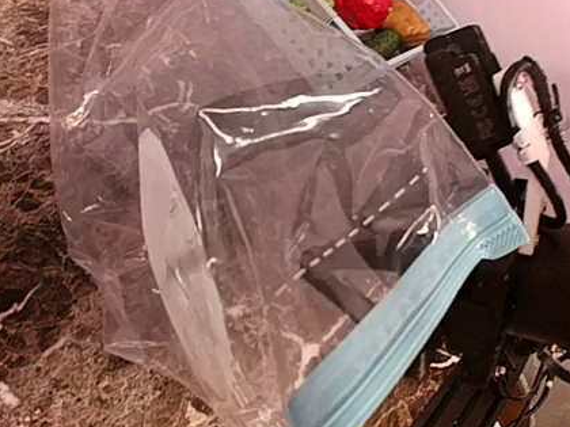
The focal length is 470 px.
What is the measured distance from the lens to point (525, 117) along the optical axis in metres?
0.164

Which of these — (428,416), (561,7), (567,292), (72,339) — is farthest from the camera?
(561,7)

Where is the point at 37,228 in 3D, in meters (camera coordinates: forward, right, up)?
(0.261, -0.154, -0.010)

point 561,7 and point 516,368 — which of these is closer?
point 516,368

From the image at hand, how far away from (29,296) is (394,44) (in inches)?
19.22

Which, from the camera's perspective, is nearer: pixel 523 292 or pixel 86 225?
pixel 523 292

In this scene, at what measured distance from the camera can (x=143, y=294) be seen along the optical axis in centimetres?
25.8

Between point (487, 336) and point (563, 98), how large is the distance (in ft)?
1.799

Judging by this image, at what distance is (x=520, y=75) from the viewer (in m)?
0.168

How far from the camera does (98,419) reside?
0.777 ft

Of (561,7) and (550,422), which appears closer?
(550,422)

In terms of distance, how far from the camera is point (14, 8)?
305 mm

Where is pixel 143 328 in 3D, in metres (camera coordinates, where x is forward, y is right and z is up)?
(0.261, -0.084, -0.068)

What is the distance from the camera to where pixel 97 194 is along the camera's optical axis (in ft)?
0.877

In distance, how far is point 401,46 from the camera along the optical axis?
58.4 centimetres

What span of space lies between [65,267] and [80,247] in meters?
0.016

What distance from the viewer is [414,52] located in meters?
0.458

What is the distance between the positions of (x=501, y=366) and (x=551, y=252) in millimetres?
338

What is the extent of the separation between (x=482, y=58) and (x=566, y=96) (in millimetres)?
523

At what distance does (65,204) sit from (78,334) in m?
0.080

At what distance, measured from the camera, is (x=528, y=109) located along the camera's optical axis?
0.164m

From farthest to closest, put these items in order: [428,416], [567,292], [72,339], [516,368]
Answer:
[516,368] > [428,416] > [72,339] > [567,292]

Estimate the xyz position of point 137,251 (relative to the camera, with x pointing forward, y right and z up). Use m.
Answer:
(0.262, -0.086, -0.022)
